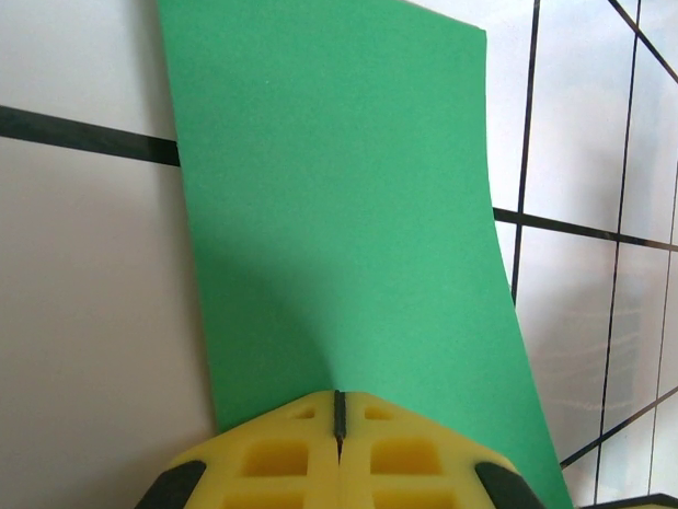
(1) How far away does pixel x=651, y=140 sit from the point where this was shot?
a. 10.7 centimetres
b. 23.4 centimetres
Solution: b. 23.4 centimetres
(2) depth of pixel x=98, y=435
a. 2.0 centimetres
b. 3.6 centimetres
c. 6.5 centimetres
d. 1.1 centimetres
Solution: c. 6.5 centimetres
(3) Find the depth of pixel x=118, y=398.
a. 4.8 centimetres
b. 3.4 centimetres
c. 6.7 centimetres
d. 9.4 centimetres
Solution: c. 6.7 centimetres
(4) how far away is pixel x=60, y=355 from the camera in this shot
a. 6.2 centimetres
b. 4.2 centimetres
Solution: a. 6.2 centimetres
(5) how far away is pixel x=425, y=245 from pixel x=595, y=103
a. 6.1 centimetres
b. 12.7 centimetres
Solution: b. 12.7 centimetres
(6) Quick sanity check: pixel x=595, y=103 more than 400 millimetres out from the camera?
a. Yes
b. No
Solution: b. No
